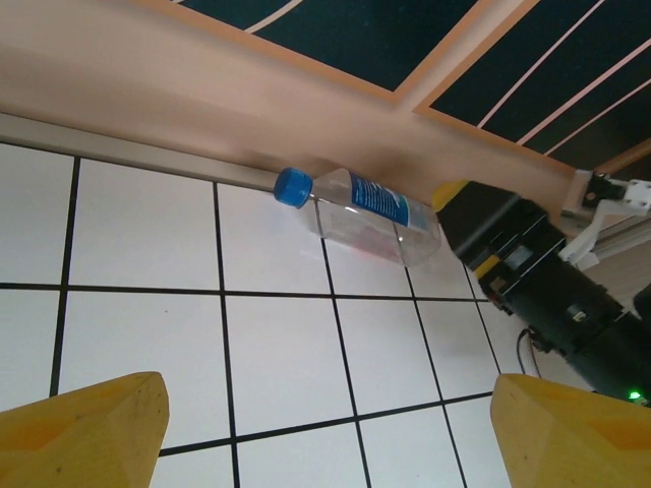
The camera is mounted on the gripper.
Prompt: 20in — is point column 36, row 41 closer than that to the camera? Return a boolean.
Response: True

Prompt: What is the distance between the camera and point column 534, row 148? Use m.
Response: Roughly 0.454m

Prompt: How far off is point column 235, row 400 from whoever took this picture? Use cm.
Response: Roughly 26.9cm

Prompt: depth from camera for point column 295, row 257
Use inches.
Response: Roughly 13.7in

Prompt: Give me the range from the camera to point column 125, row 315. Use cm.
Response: Roughly 25.5cm

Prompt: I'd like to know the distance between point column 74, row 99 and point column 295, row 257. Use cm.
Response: Roughly 20.1cm

